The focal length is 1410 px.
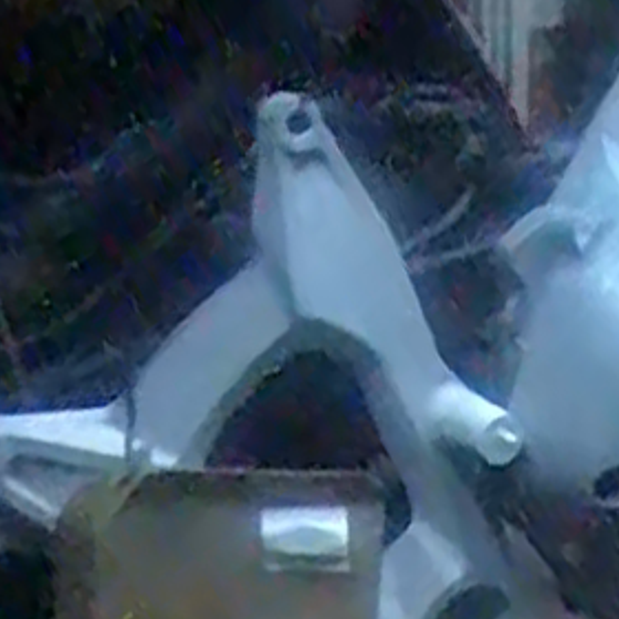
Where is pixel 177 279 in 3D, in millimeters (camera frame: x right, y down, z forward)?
(-65, -15, 703)

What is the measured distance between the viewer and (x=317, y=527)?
1.926ft

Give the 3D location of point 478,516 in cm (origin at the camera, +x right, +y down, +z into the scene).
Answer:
(8.6, 10.6, 71.4)

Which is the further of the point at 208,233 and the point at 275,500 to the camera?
the point at 208,233

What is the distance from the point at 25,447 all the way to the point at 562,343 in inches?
9.80

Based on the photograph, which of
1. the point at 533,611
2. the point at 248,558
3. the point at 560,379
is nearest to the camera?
the point at 248,558

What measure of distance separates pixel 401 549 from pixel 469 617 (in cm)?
6.7

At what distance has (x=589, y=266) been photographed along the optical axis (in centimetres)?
64.7

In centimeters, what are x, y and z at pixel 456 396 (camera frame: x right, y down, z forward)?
(7.2, 4.3, 68.4)

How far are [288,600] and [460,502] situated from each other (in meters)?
0.139

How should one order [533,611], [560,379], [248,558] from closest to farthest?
[248,558], [560,379], [533,611]

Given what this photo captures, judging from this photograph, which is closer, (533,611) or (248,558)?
(248,558)

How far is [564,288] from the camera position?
65.4 cm

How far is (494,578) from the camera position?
72.9 centimetres

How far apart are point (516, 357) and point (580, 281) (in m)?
0.049

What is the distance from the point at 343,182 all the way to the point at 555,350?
0.419 ft

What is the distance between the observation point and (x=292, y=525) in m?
0.585

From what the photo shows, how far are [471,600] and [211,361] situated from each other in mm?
206

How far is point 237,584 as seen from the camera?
0.586 meters

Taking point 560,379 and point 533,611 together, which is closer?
point 560,379

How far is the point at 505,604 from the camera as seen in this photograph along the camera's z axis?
736mm

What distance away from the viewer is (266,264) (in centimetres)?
62.5

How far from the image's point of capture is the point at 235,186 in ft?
2.369
